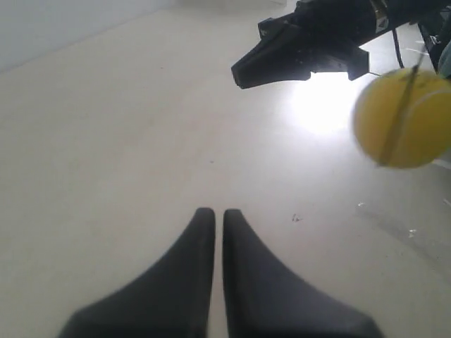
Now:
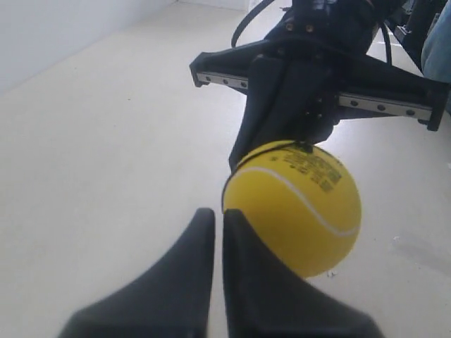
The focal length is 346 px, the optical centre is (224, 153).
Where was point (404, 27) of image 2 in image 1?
[435, 37]
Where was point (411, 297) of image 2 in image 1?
[358, 246]
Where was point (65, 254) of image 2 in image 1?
[95, 170]
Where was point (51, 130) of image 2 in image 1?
[95, 82]
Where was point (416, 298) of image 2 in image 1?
[363, 248]
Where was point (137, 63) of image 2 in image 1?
[174, 39]
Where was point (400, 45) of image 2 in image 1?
[427, 54]
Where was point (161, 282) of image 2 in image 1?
on the gripper
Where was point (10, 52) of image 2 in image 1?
[71, 14]
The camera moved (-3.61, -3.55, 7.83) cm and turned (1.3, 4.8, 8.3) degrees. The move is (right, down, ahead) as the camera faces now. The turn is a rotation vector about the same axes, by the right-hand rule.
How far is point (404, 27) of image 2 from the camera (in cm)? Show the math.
In image 1: (435, 37)
Lens distortion: small
With the camera's turn undone = (435, 37) rotated by (-1.3, -4.8, -8.3) degrees = (379, 25)
Shift in x = 379 - 404 = -25 px
Pixels from centre = 379 - 224 = 155 px
Depth = (focal length * move right - pixels from centre * move ahead) / shift = (346 * (-3.61) - 155 * 7.83) / (-25) = (-1249.06 - 1213.65) / (-25) = -2462.71 / (-25) = 98.5 cm
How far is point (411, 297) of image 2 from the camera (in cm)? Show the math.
In image 1: (358, 246)
Lens distortion: small
With the camera's turn undone = (358, 246) rotated by (-1.3, -4.8, -8.3) degrees = (339, 234)
Shift in x = 339 - 411 = -72 px
Pixels from centre = 339 - 224 = 115 px
Depth = (focal length * move right - pixels from centre * move ahead) / shift = (346 * (-3.61) - 115 * 7.83) / (-72) = (-1249.06 - 900.45) / (-72) = -2149.51 / (-72) = 29.9 cm
